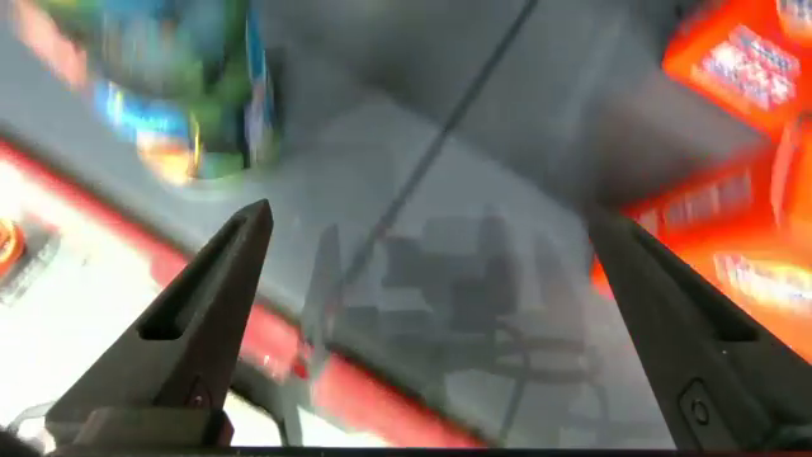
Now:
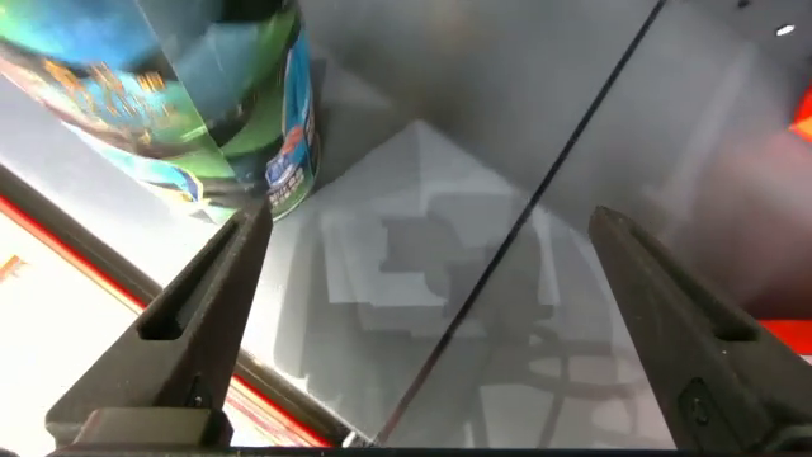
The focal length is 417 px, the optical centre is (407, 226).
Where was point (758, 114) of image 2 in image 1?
[633, 57]
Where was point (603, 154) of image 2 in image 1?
[503, 93]
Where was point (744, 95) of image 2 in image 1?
[622, 42]
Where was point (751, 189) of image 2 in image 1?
[631, 118]
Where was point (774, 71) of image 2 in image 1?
[643, 21]
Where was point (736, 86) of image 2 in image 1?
[615, 36]
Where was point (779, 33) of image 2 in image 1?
out of view
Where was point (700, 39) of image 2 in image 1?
out of view
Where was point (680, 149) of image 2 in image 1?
[570, 87]
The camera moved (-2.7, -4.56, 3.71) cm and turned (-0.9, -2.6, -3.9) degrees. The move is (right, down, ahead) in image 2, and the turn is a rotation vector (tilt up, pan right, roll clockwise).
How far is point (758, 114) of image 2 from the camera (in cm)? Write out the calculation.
Same point in image 1: (633, 57)
Lens distortion: small
Without the rotation = (633, 57) rotated by (0.9, 2.6, 3.9) degrees = (671, 62)
Parallax in x = 671 − 758 = -87 px
Pixels from centre = 671 − 407 = 264 px
Depth = (focal length × move right − pixels from centre × move ahead) / parallax = (417 × (-2.7) − 264 × 3.71) / (-87) = (-1125.9 − 979.44) / (-87) = -2105.34 / (-87) = 24.2 cm
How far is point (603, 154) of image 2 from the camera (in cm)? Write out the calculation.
Same point in image 1: (503, 93)
Lens distortion: small
Without the rotation = (503, 93) rotated by (0.9, 2.6, 3.9) degrees = (533, 92)
Parallax in x = 533 − 603 = -70 px
Pixels from centre = 533 − 407 = 126 px
Depth = (focal length × move right − pixels from centre × move ahead) / parallax = (417 × (-2.7) − 126 × 3.71) / (-70) = (-1125.9 − 467.46) / (-70) = -1593.36 / (-70) = 22.8 cm
